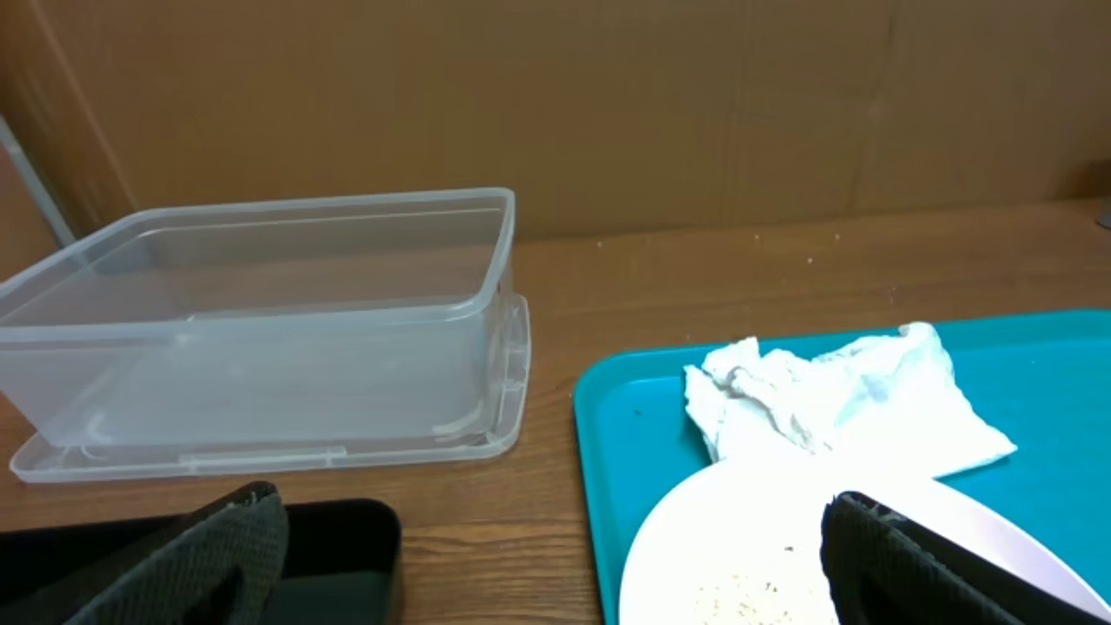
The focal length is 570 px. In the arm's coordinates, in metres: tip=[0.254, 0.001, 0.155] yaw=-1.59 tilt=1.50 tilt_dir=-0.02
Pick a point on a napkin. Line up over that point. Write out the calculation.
Napkin: at (834, 408)
Going straight down, the gripper lands: below the picture
Error right in the picture ≈ 0.147 m
Error up in the picture ≈ 0.178 m
Picture right, in the arm's axes = (cos(yaw), sin(yaw)) = (cos(-1.59), sin(-1.59)) = (-0.019, -1.000)
Picture up, in the arm's axes = (-sin(yaw), cos(yaw)) = (1.000, -0.019)
Move = error right · picture right + error up · picture up = 0.147 · (-0.019, -1.000) + 0.178 · (1.000, -0.019) = (0.175, -0.150) m
New position = tip + move = (0.254, 0.001) + (0.175, -0.150) = (0.429, -0.149) m
Distance to move = √(0.175² + (-0.150)²) = 0.230 m
Lined up before the move (within 0.02 m)? 0.230 ≥ 0.02, so no
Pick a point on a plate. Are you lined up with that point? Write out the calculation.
Plate: at (729, 547)
Going straight down, the gripper lands: below the picture
Error right in the picture ≈ 0.071 m
Error up in the picture ≈ 0.102 m
Picture right, in the arm's axes = (cos(yaw), sin(yaw)) = (cos(-1.59), sin(-1.59)) = (-0.019, -1.000)
Picture up, in the arm's axes = (-sin(yaw), cos(yaw)) = (1.000, -0.019)
Move = error right · picture right + error up · picture up = 0.071 · (-0.019, -1.000) + 0.102 · (1.000, -0.019) = (0.101, -0.073) m
New position = tip + move = (0.254, 0.001) + (0.101, -0.073) = (0.355, -0.072) m
Distance to move = √(0.101² + (-0.073)²) = 0.125 m
Lined up (within 0.02 m)? 0.125 ≥ 0.02, so no
